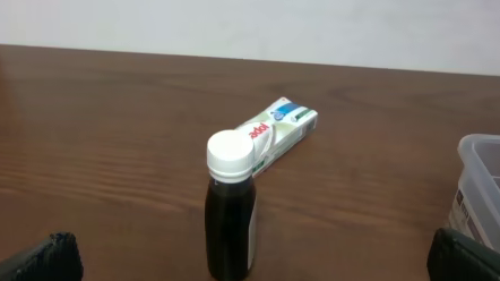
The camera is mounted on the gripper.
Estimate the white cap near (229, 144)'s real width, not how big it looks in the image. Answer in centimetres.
2.9
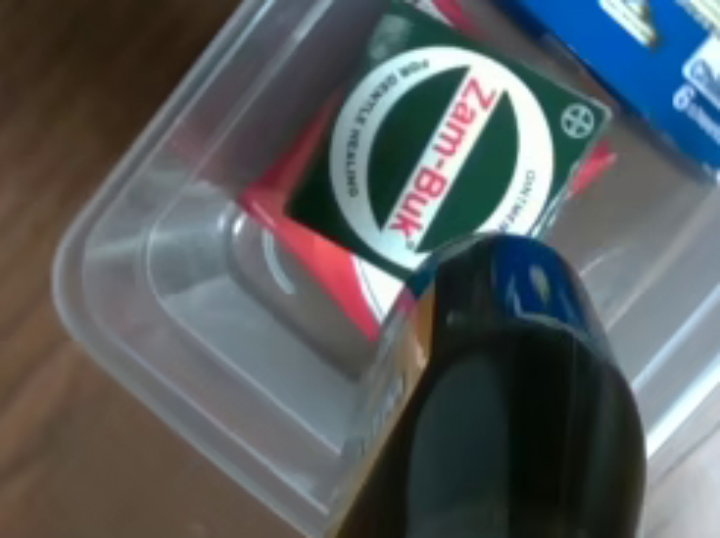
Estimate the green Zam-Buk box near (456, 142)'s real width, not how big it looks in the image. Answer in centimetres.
5.9
